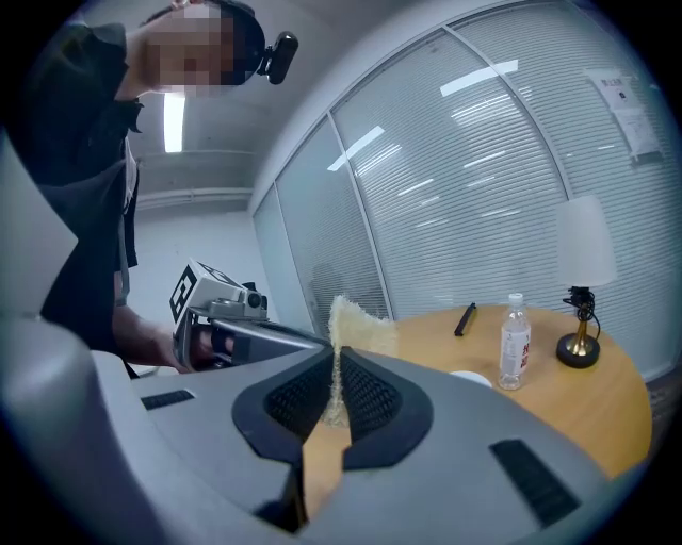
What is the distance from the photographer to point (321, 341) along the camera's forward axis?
12.0 centimetres

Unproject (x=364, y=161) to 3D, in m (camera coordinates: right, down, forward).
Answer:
(0.158, -0.733, 0.945)

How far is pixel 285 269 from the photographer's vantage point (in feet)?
6.839

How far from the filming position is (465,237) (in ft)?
2.203

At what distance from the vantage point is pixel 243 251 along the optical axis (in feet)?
8.377

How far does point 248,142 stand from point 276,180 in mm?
1143

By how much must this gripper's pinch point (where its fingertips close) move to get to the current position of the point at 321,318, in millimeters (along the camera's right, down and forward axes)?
(-214, 477, 1638)

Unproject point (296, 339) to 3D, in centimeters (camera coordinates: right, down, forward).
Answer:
(-3.3, 5.0, 11.2)

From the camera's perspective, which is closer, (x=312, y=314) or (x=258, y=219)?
(x=312, y=314)

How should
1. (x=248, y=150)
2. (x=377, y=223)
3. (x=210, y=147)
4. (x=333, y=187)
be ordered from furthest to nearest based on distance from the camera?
(x=248, y=150) → (x=210, y=147) → (x=333, y=187) → (x=377, y=223)

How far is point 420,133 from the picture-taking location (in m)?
0.664

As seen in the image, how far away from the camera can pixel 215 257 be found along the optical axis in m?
2.286

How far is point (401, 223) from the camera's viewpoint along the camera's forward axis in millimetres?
895

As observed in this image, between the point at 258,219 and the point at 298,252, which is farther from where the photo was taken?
the point at 258,219

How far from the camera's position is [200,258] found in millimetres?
2143

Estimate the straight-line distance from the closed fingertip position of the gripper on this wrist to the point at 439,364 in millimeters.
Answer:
494

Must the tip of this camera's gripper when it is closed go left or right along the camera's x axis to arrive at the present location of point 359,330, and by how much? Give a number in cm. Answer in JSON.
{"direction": "right", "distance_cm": 2.2}

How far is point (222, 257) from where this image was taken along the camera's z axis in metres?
2.347

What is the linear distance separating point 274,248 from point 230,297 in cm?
221.6

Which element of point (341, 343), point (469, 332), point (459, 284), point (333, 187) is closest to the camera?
point (341, 343)

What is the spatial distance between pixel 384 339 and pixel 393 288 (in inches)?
37.73

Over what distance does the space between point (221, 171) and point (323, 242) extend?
2.490 metres

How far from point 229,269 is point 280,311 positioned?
1123 millimetres

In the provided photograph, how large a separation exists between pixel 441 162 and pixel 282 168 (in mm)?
1617

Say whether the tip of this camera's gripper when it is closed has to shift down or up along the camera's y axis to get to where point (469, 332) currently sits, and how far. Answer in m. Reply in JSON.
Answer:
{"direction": "down", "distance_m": 0.180}

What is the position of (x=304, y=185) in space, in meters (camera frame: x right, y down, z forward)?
(-0.354, -0.823, 1.423)

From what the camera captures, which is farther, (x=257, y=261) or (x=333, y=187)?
(x=257, y=261)
